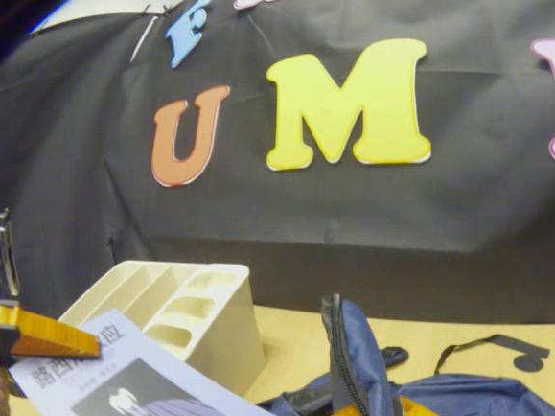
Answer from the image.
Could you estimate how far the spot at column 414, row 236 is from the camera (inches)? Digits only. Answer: 20.5
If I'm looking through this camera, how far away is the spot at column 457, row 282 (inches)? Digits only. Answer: 19.3
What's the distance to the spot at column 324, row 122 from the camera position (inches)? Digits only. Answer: 25.1
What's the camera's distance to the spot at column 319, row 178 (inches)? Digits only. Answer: 25.3
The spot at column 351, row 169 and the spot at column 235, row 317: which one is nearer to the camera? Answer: spot at column 235, row 317
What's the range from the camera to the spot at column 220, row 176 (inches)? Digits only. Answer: 31.7
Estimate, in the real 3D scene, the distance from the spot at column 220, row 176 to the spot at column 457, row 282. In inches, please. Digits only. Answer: 24.3
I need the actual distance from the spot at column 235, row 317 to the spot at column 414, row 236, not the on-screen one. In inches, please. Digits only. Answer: 13.6
